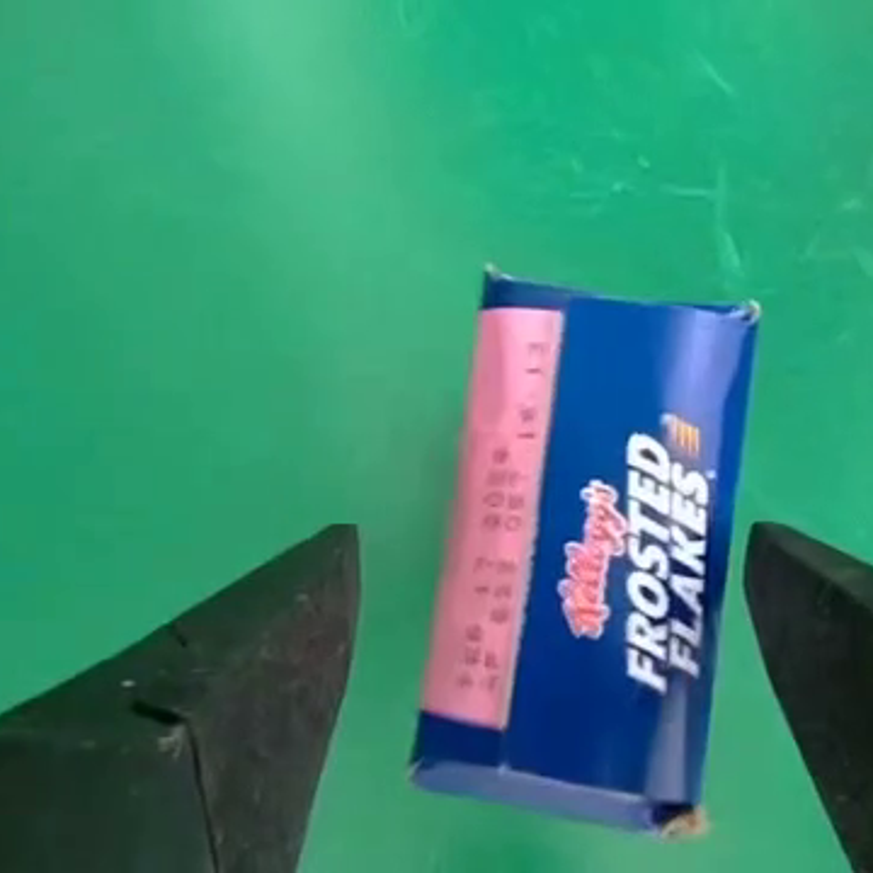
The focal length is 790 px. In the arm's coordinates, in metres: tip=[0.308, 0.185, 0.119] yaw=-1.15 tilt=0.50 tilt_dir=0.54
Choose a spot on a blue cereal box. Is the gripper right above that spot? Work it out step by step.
Blue cereal box: at (580, 546)
Spot straight below the gripper: (573, 566)
Error right in the picture ≈ 0.001 m
Error up in the picture ≈ 0.003 m
Picture right, in the arm's axes = (cos(yaw), sin(yaw)) = (cos(-1.15), sin(-1.15)) = (0.408, -0.913)
Picture up, in the arm's axes = (-sin(yaw), cos(yaw)) = (0.913, 0.408)
Move = error right × picture right + error up × picture up = 0.001 × (0.408, -0.913) + 0.003 × (0.913, 0.408) = (0.003, 0.000) m
Target = tip + move = (0.308, 0.185) + (0.003, 0.000) = (0.311, 0.185) m
Length of the move = √(0.003² + 0.000²) = 0.003 m
Lined up (within 0.02 m)? 0.003 < 0.02, so yes
